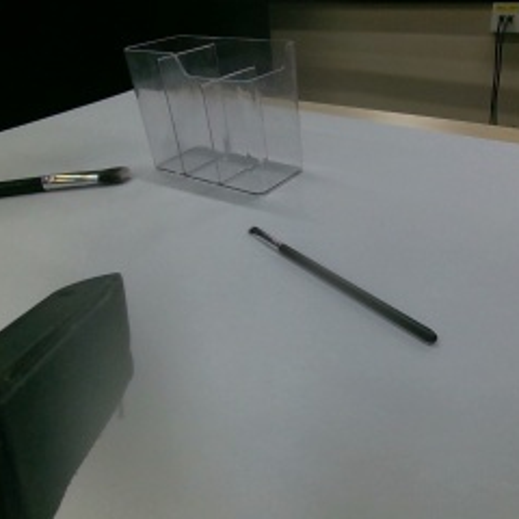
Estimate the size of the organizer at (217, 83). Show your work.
Actual size ≈ 12.3 cm
Opposite edges: (209, 38), (219, 184)
Size in pixels = √((219 - 209)² + (184 - 38)²) = 146 px
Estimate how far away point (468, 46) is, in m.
1.402
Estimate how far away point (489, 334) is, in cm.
21.7
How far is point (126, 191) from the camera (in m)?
0.381
